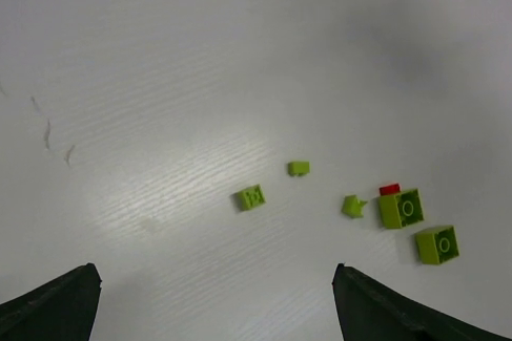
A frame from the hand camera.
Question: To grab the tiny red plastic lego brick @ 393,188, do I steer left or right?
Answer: I'd say right.

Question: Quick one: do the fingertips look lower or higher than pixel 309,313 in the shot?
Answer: In the shot, the fingertips appear higher than pixel 309,313.

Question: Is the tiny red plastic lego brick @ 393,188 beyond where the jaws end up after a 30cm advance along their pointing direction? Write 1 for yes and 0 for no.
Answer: 0

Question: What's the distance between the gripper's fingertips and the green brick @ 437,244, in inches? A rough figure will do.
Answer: 12in, roughly.

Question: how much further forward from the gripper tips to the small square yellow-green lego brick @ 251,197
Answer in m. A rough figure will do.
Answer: Looks like 0.14m.

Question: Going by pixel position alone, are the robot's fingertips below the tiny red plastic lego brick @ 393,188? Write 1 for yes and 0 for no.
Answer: 1.

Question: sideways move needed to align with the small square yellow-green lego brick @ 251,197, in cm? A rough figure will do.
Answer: Best guess: 2cm to the right.

